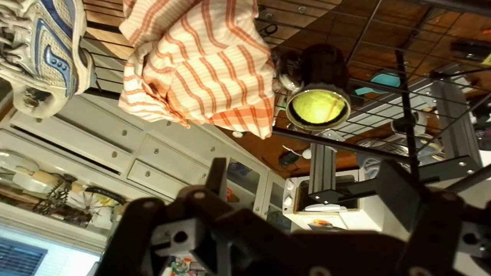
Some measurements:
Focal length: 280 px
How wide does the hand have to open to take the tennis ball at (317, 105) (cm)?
Best guess: 6 cm.
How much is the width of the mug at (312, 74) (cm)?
It's about 7 cm across.
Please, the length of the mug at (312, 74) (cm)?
10 cm, roughly.
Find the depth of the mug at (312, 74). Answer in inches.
Somewhere near 12 in.
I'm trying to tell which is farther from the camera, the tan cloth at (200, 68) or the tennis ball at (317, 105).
The tan cloth, by depth.
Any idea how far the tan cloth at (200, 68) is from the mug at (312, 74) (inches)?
Looks like 6 in.
